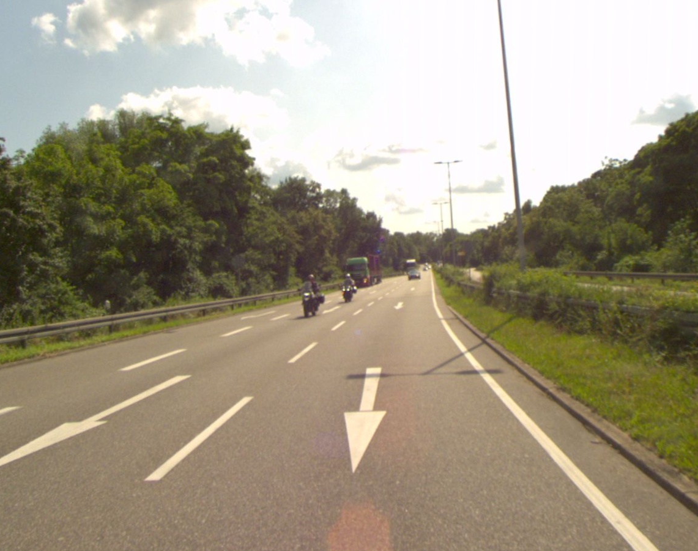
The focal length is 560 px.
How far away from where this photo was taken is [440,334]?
14.4 m

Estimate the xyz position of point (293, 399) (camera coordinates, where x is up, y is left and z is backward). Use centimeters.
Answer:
(-173, 75, -781)

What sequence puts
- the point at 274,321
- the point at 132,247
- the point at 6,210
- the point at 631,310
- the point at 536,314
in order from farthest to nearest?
1. the point at 132,247
2. the point at 274,321
3. the point at 6,210
4. the point at 536,314
5. the point at 631,310

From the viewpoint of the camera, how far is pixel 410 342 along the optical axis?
43.4 ft

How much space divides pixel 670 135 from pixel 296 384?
218 feet

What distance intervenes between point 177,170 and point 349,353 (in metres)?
29.4

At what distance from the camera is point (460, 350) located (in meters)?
11.5

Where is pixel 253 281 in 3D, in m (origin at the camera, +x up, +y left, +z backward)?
(-0.46, 7.22, -43.23)

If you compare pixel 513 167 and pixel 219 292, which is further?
pixel 219 292

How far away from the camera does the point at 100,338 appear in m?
18.2

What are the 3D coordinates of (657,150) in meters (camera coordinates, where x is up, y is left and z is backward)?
(13.68, -33.98, -59.66)

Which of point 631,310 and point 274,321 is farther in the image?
point 274,321

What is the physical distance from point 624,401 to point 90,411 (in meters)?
6.80

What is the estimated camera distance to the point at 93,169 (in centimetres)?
2779

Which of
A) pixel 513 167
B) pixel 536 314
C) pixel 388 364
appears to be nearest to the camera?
pixel 388 364

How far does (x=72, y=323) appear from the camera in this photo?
1695 centimetres

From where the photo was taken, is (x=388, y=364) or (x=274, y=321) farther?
(x=274, y=321)

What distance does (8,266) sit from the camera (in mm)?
19014

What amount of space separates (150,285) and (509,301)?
71.3 ft

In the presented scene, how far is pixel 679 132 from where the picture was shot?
57.6 metres

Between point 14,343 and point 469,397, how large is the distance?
38.3ft

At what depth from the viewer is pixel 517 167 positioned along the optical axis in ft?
52.6

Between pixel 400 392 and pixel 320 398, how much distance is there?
1130 mm
